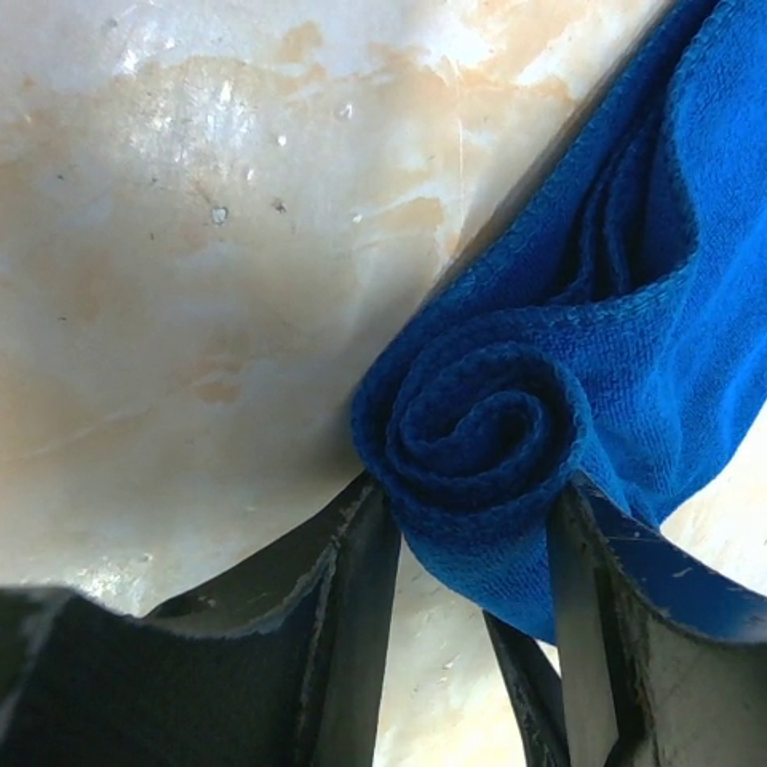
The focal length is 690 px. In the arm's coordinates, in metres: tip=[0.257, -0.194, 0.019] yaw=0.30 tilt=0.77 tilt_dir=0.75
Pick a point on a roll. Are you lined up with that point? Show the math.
Roll: pixel (484, 433)
Spot straight below the gripper: (468, 473)
Offset right in the picture ≈ -0.003 m
Offset up in the picture ≈ 0.017 m
Picture right, in the arm's axes = (cos(yaw), sin(yaw)) = (cos(0.30), sin(0.30)) = (0.955, 0.296)
Picture up, in the arm's axes = (-sin(yaw), cos(yaw)) = (-0.296, 0.955)
Move = offset right × picture right + offset up × picture up = -0.003 × (0.955, 0.296) + 0.017 × (-0.296, 0.955) = (-0.008, 0.015) m
Goal = tip + move = (0.257, -0.194) + (-0.008, 0.015) = (0.249, -0.179) m
Distance to move = √((-0.008)² + 0.015²) = 0.017 m
Lined up (within 0.02 m)? 0.017 < 0.02, so yes
